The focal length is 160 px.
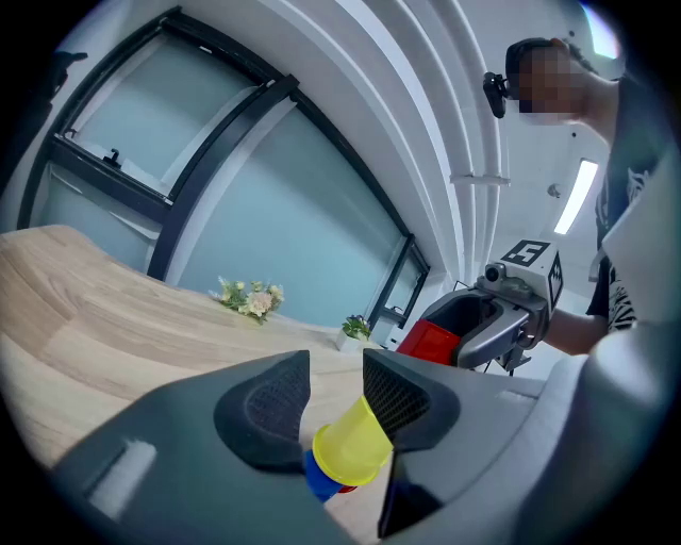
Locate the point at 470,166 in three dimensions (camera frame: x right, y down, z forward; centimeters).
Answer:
(87.5, -69.6, 78.0)

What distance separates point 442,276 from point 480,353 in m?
2.51

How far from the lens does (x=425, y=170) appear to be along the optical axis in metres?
1.02

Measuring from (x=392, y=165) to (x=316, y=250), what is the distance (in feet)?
2.49

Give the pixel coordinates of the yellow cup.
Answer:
(350, 452)

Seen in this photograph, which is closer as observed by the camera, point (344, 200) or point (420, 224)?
point (344, 200)

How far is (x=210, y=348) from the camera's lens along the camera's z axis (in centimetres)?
23.6

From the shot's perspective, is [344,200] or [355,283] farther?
[355,283]

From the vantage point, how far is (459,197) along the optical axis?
1076 mm

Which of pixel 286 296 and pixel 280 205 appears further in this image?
pixel 286 296

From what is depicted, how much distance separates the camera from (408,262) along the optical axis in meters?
1.95

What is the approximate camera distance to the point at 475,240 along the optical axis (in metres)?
1.50

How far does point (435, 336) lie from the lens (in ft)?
0.40

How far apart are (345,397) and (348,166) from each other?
124.2cm

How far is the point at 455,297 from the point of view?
0.594 feet

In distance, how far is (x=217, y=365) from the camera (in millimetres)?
212

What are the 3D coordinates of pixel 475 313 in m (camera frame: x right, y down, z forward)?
(0.172, 0.055, 0.165)

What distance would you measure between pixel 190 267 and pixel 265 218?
452 millimetres
